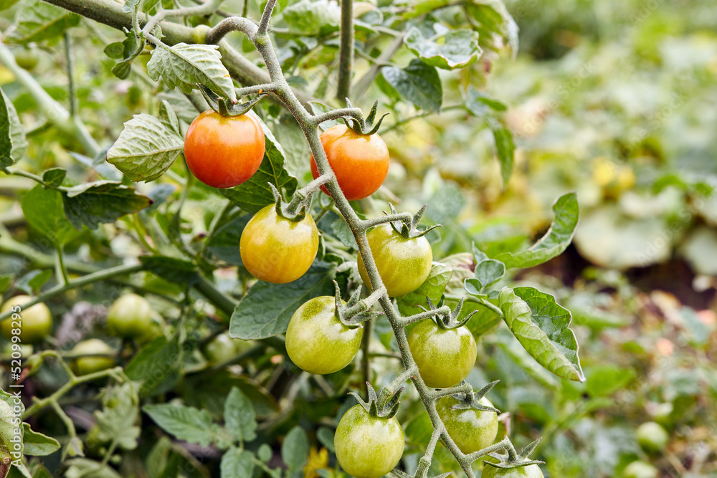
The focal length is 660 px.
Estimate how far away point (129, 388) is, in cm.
36.4
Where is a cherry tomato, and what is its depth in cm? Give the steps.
Pixel: (224, 148)
Edge pixels: (184, 153), (264, 143)
Size in the image = √((264 − 184)² + (153 − 143)²) = 81 px
True size ≈ 2.8 cm
Depth = focal length × true size / size in the image = 660 × 2.8 / 81 = 22.8 cm
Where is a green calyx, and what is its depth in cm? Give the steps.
Pixel: (226, 104)
Edge pixels: (202, 95), (253, 107)
Size in the image = √((253 − 202)² + (107 − 95)²) = 52 px
True size ≈ 1.8 cm
Depth = focal length × true size / size in the image = 660 × 1.8 / 52 = 22.8 cm
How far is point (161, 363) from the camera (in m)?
0.36
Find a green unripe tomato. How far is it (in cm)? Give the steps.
Pixel: (320, 337)
Edge pixels: (302, 304), (339, 370)
Size in the image = √((339 − 302)² + (370 − 304)²) = 76 px
True size ≈ 2.6 cm
Depth = focal length × true size / size in the image = 660 × 2.6 / 76 = 22.6 cm
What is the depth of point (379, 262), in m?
0.24
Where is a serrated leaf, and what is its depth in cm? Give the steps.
Pixel: (278, 303)
Edge pixels: (229, 332), (334, 270)
Size in the image = √((334 − 229)² + (332 − 270)²) = 122 px
True size ≈ 5.3 cm
Depth = focal length × true size / size in the image = 660 × 5.3 / 122 = 28.7 cm
